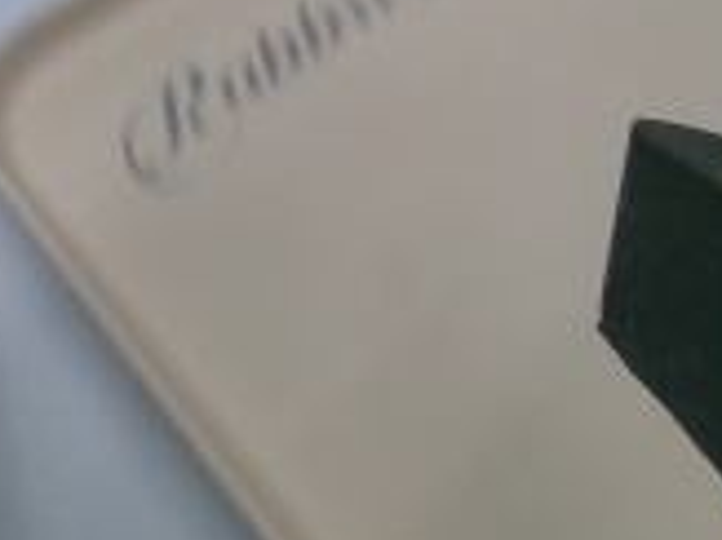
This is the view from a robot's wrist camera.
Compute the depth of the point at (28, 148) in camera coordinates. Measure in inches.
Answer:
Its depth is about 9.2 inches.
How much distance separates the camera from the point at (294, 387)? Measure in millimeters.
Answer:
I'd estimate 198 millimeters.
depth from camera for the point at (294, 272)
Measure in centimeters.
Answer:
About 21.2 centimeters.
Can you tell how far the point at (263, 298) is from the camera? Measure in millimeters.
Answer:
It's roughly 209 millimeters from the lens.
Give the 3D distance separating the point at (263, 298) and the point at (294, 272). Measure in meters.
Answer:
Close to 0.009 meters.
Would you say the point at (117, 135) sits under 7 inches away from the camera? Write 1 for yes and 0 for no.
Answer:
0
